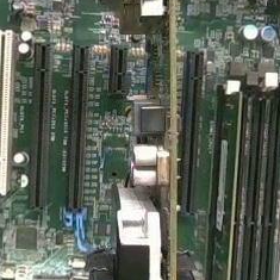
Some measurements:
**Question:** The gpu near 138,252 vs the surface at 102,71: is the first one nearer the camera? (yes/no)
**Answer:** yes

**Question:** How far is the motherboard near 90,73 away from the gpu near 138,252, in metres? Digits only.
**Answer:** 0.149

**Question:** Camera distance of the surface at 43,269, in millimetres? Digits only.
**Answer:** 261

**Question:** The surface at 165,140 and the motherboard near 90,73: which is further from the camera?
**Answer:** motherboard near 90,73

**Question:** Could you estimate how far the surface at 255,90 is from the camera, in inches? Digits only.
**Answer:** 10.0

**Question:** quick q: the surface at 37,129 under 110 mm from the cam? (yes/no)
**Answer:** no

